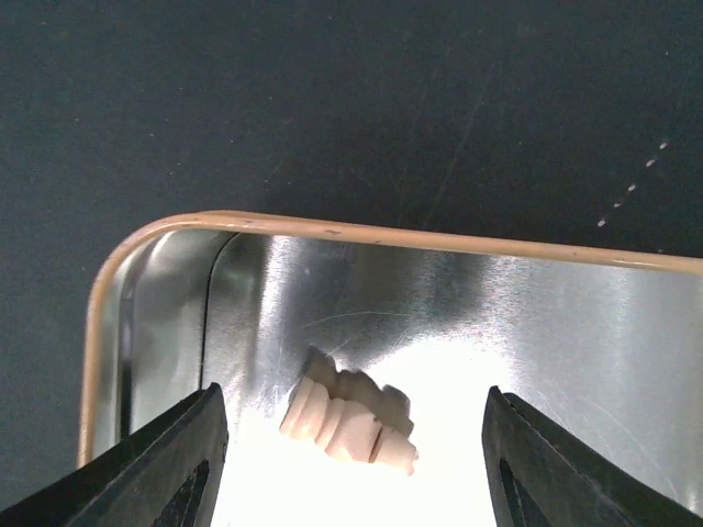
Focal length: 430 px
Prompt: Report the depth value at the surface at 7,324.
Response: Estimated at 13.5 centimeters.

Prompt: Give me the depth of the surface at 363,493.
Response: 13.0 centimeters.

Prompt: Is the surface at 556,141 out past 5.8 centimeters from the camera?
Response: Yes

